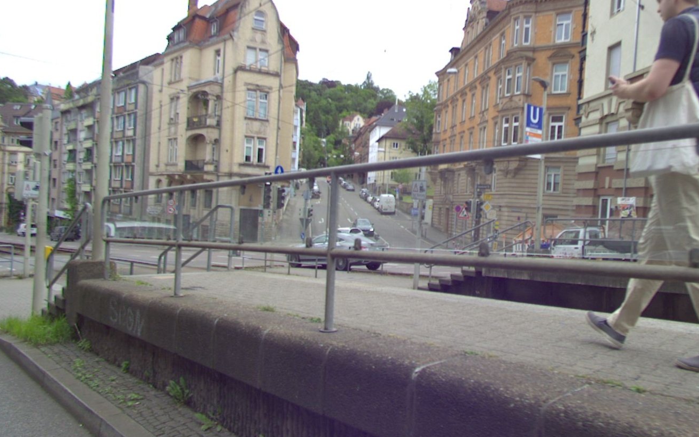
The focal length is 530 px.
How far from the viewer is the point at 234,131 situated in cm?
4297

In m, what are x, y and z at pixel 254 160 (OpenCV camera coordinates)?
(-7.53, -4.49, 43.33)

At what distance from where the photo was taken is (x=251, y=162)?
143 feet

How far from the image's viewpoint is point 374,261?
17489mm

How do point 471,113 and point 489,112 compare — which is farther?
point 471,113

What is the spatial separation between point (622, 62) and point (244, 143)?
42.2 metres

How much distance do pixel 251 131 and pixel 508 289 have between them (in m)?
34.4

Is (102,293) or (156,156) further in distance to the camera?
(156,156)

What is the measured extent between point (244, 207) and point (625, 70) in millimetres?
43036

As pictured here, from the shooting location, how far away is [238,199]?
44.1 metres

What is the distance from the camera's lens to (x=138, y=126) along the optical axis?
58.4m

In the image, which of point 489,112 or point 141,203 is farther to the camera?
point 141,203

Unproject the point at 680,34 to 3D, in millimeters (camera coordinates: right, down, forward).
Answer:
(1386, -749, 2106)

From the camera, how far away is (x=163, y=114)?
5128 centimetres

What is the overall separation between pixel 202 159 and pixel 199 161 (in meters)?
0.59

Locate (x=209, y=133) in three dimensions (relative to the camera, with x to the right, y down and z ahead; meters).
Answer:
(-11.23, -6.66, 44.18)

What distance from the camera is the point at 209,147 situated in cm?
4431

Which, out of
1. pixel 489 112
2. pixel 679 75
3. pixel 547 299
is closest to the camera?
pixel 679 75

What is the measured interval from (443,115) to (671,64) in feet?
184

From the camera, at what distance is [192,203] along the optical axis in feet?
162

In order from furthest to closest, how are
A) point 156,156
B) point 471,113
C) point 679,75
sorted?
point 156,156
point 471,113
point 679,75

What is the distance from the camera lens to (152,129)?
56.1 metres

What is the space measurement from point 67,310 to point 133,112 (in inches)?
2126
